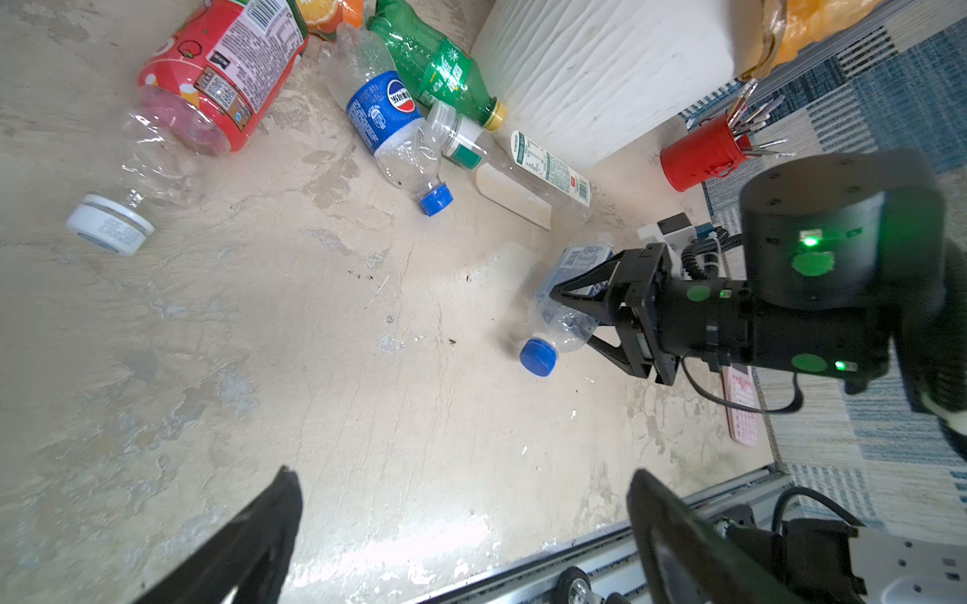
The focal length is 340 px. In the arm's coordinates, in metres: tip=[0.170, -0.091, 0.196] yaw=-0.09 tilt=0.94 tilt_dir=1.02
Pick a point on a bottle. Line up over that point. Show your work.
Bottle: at (360, 76)
Going straight down, the gripper lands at: (324, 447)
Offset right in the image ≈ -0.016 m (measured in the arm's xy plane; from this camera angle, the point appears right of the landing spot)
Offset up in the image ≈ 0.264 m
Image right, in the arm's axes = (cos(yaw), sin(yaw)) = (cos(-0.09), sin(-0.09)) = (0.996, -0.090)
Image up, in the arm's axes = (-sin(yaw), cos(yaw)) = (0.090, 0.996)
Move = offset right × image right + offset up × image up = -0.016 × (0.996, -0.090) + 0.264 × (0.090, 0.996) = (0.008, 0.264) m
New position = tip + move = (0.170, -0.091) + (0.008, 0.264) = (0.178, 0.173) m
Distance to move = √(0.008² + 0.264²) = 0.264 m
Lined up before the move (within 0.02 m)? 0.264 ≥ 0.02, so no
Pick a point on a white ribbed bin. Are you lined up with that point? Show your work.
White ribbed bin: at (592, 68)
Going straight down, the gripper lands at: (324, 447)
Offset right in the image ≈ 0.171 m
Offset up in the image ≈ 0.305 m
Image right, in the arm's axes = (cos(yaw), sin(yaw)) = (cos(-0.09), sin(-0.09)) = (0.996, -0.090)
Image up, in the arm's axes = (-sin(yaw), cos(yaw)) = (0.090, 0.996)
Move = offset right × image right + offset up × image up = 0.171 × (0.996, -0.090) + 0.305 × (0.090, 0.996) = (0.198, 0.288) m
New position = tip + move = (0.170, -0.091) + (0.198, 0.288) = (0.368, 0.197) m
Distance to move = √(0.198² + 0.288²) = 0.349 m
Lined up (within 0.02 m)? 0.349 ≥ 0.02, so no
